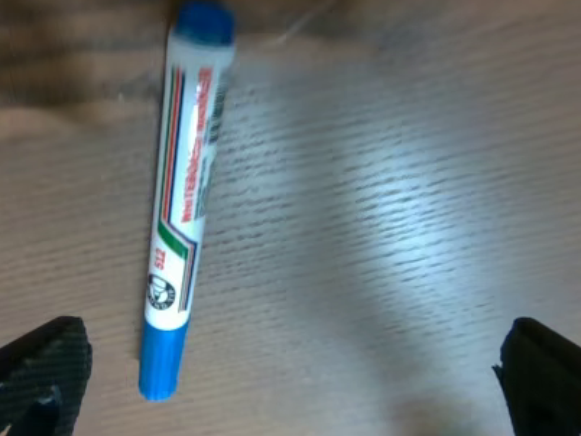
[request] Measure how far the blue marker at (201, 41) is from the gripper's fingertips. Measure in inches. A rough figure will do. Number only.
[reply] 3
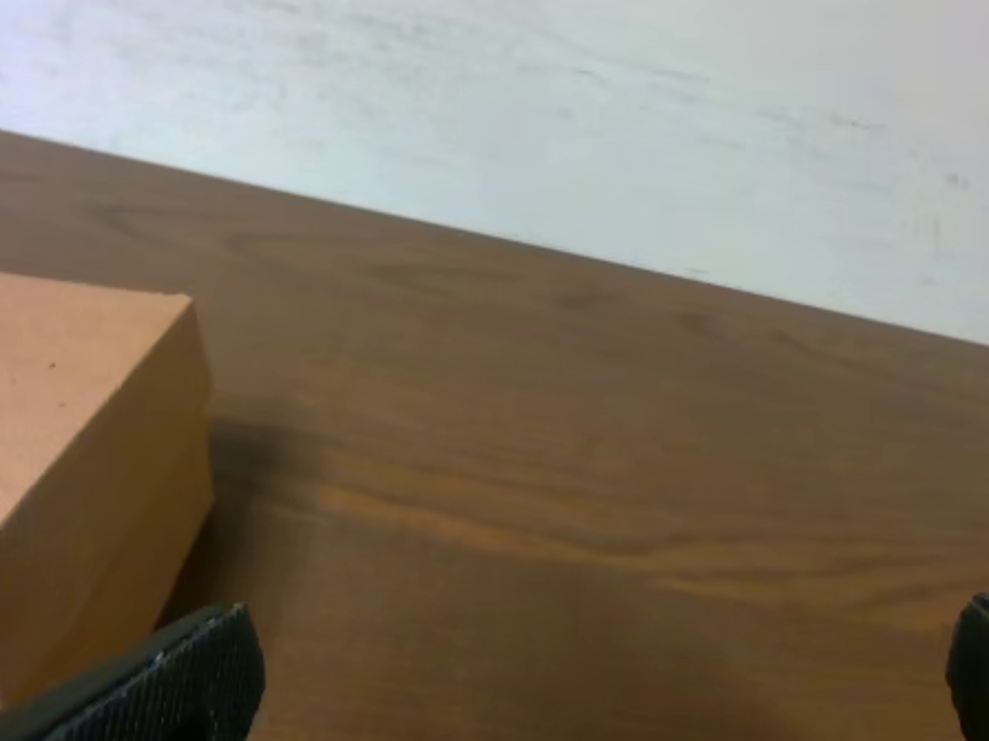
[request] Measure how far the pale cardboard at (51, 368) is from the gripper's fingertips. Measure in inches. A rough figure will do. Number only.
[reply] 7
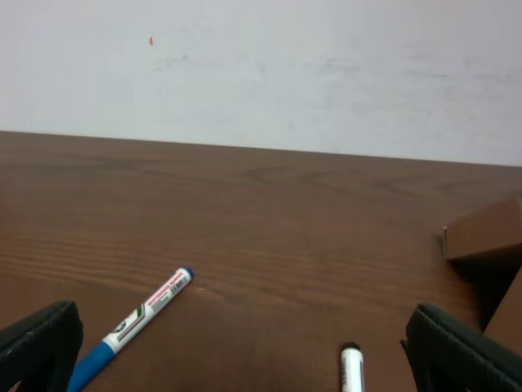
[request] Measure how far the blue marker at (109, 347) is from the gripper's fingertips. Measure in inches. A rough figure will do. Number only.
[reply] 8
